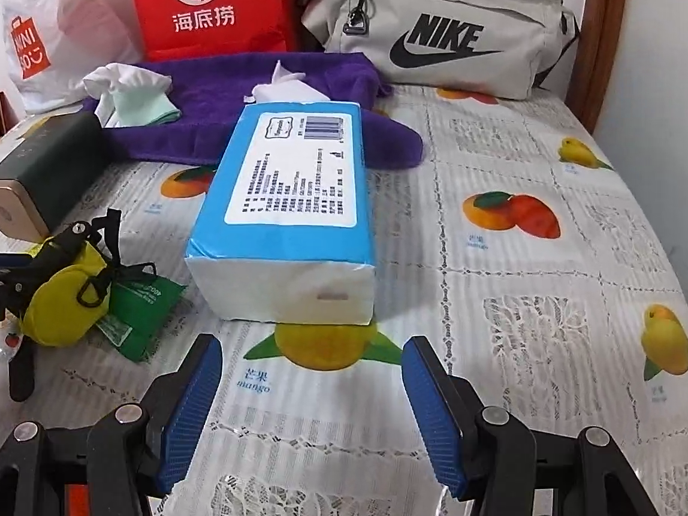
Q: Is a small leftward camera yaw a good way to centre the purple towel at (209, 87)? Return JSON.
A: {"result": "yes"}
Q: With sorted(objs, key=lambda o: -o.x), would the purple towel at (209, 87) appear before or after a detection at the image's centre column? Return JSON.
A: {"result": "after"}
